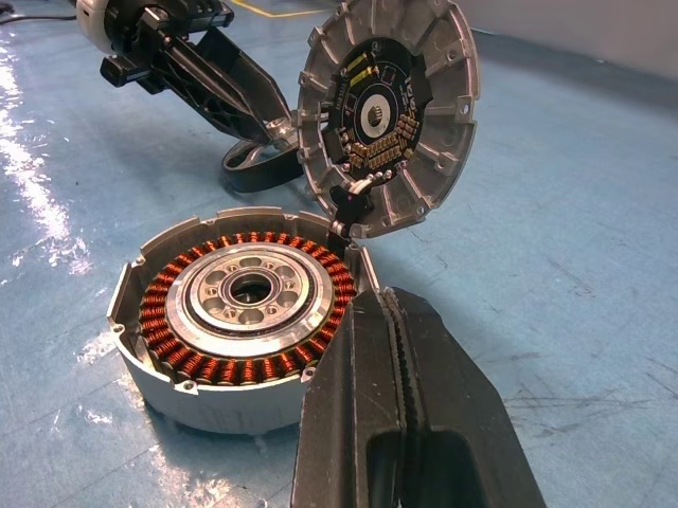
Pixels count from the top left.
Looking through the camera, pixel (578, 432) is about 5.7 in away.
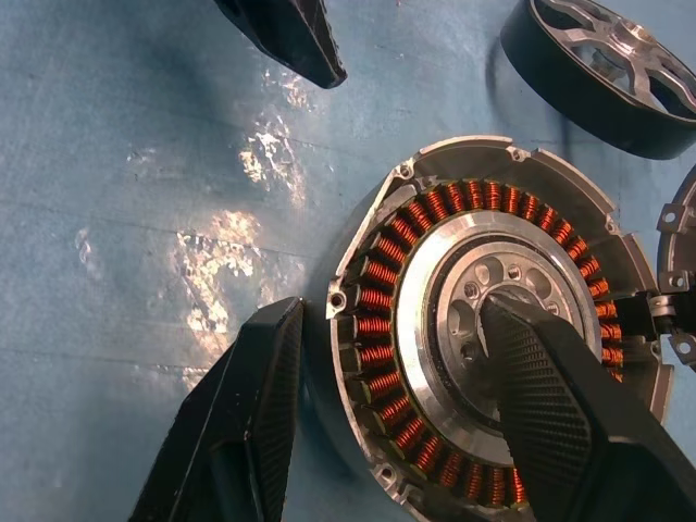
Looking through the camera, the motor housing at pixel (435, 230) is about 4.3 in away.
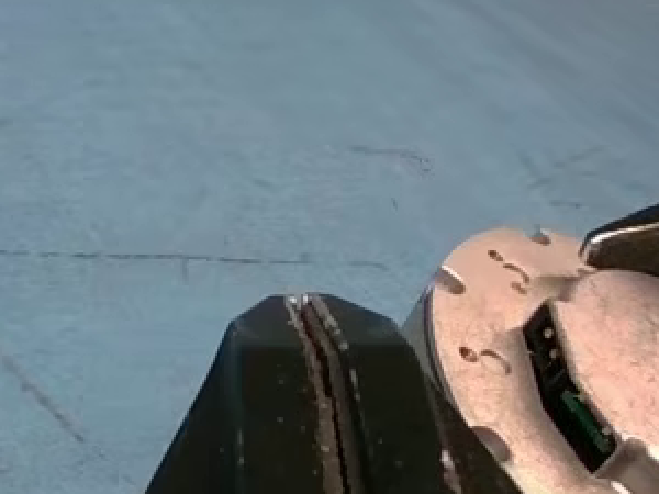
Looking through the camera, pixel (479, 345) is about 5.4 in away.
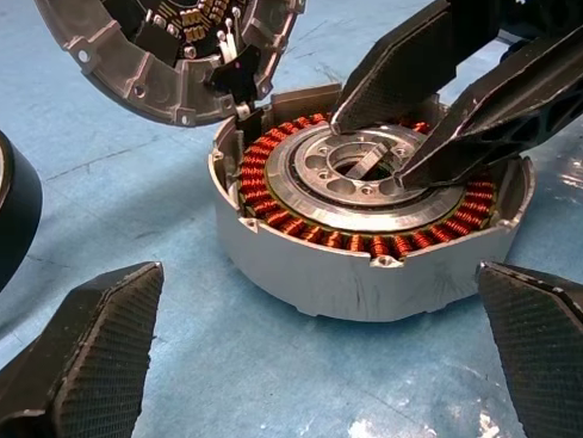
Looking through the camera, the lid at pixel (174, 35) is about 5.6 in away.
